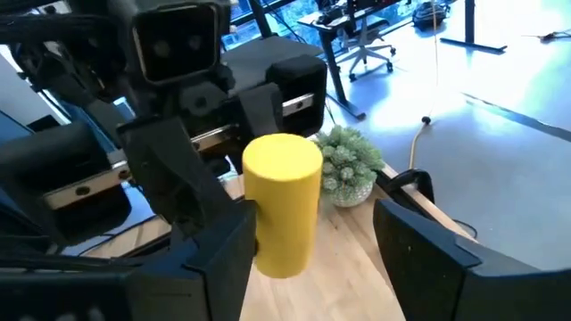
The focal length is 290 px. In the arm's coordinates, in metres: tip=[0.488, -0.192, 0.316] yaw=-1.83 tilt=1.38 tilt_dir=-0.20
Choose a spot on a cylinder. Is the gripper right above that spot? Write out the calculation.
Cylinder: pixel (282, 205)
Where the gripper would land: (319, 210)
Gap right in the image: about -0.012 m
Gap up in the image: about 0.000 m
Image right, in the arm's axes = (cos(yaw), sin(yaw)) = (cos(-1.83), sin(-1.83)) = (-0.256, -0.967)
Image up, in the arm's axes = (-sin(yaw), cos(yaw)) = (0.967, -0.256)
Move = gap right * image right + gap up * image up = -0.012 * (-0.256, -0.967) + 0.000 * (0.967, -0.256) = (0.003, 0.012) m
New position = tip + move = (0.488, -0.192) + (0.003, 0.012) = (0.491, -0.180) m
Distance to move = sqrt(0.003^2 + 0.012^2) = 0.012 m
Lined up (within 0.02 m)? 0.012 < 0.02, so yes
